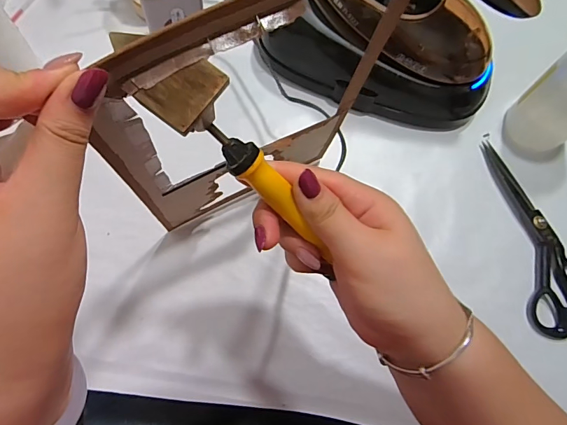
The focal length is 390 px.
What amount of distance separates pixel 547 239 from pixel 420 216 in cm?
14.1

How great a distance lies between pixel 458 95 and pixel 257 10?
0.392 meters

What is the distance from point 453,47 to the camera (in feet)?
1.598

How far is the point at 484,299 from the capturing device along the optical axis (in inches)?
18.12

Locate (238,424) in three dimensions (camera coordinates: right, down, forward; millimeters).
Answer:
(-58, 262, 482)

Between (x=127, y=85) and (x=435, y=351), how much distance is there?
21.5 centimetres

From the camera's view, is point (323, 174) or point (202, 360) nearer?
point (323, 174)

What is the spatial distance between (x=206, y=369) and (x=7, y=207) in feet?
1.023

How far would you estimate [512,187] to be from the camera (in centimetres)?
49.6

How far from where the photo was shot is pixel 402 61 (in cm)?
45.8

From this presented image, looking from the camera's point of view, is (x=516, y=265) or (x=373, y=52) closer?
(x=373, y=52)

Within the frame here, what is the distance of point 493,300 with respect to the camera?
1.510 feet

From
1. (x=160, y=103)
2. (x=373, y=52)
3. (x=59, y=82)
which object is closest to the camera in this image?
(x=59, y=82)

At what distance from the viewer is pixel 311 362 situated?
42.4cm

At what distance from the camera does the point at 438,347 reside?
0.230 meters

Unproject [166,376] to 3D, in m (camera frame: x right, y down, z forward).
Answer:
(-0.123, 0.171, 0.403)

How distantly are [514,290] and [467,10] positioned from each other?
31.9 cm

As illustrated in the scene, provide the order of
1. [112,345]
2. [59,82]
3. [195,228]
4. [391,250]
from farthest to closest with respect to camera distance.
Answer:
[195,228]
[112,345]
[391,250]
[59,82]

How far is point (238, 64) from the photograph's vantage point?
53.7 centimetres

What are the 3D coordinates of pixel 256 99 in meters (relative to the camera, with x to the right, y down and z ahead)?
(-0.038, -0.148, 0.518)

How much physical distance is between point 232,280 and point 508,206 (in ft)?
1.125

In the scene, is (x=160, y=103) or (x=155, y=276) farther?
(x=155, y=276)

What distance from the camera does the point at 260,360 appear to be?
16.45 inches
